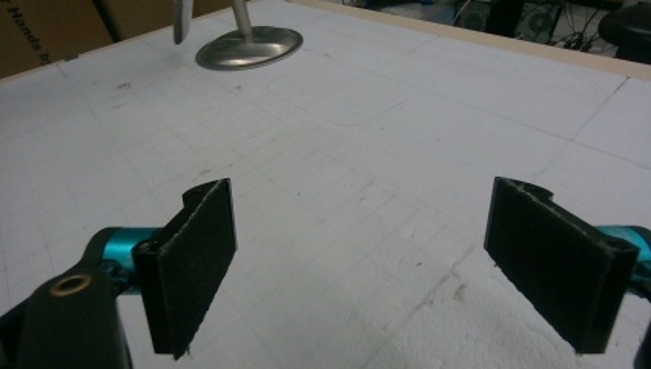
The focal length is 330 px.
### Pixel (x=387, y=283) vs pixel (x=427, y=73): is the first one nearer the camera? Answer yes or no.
yes

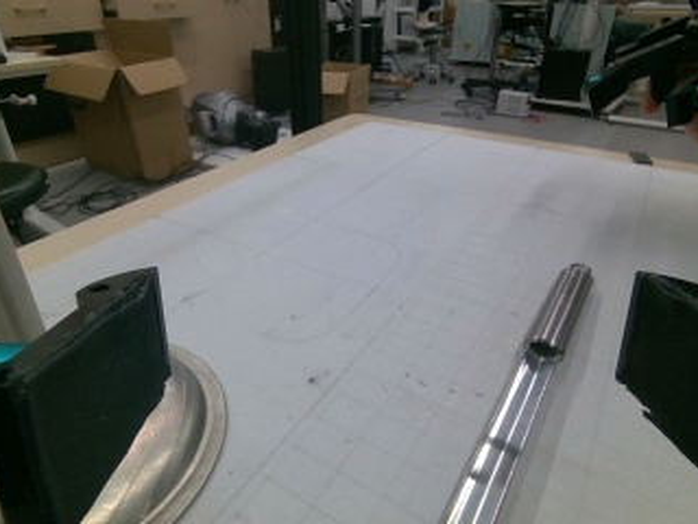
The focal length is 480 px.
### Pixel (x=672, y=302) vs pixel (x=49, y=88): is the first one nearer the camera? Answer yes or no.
yes

